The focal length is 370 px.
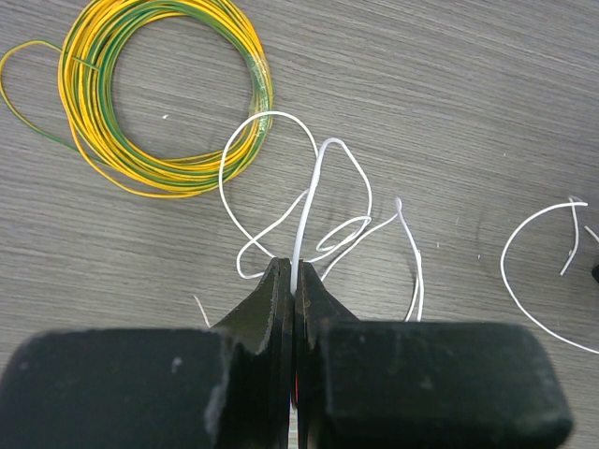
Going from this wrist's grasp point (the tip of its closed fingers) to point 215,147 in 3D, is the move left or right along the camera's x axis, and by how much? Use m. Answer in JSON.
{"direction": "left", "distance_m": 0.050}

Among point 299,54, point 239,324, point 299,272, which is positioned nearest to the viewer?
point 239,324

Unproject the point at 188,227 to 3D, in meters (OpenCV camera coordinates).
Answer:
(-0.070, 0.001, 0.231)

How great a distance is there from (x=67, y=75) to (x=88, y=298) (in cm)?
13.1

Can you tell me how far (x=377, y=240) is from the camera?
0.25 meters

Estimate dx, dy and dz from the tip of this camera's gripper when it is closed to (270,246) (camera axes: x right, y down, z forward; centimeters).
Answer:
(-1.6, -0.5, 9.2)

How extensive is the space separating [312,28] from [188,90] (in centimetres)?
9.1

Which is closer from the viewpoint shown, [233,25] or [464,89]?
[233,25]

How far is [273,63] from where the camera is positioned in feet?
0.78

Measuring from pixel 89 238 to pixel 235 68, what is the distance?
138mm

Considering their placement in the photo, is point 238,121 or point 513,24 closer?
point 238,121

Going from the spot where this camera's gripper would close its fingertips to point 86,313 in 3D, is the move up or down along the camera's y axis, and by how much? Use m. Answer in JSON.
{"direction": "down", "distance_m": 0.035}

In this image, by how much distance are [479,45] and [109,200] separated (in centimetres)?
27.5

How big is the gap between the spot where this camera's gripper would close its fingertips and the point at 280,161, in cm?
11.0

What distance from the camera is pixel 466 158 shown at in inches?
10.40

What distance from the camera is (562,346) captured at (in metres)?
0.28

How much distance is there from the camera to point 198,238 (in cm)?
23.3

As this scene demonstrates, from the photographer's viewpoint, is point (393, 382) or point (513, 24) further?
point (513, 24)

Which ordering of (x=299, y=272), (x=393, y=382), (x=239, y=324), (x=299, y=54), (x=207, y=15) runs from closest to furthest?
(x=393, y=382) < (x=239, y=324) < (x=299, y=272) < (x=207, y=15) < (x=299, y=54)

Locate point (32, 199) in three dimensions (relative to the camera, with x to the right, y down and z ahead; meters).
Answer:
(-0.158, -0.016, 0.215)

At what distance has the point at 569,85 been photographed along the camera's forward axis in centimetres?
27.8

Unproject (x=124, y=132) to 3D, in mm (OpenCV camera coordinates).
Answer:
(-107, -57, 222)

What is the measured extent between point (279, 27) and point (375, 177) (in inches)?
4.60

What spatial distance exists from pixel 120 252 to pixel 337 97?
0.17m

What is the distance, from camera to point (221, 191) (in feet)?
0.75

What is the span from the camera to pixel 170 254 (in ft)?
0.75

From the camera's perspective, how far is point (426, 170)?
0.26 m
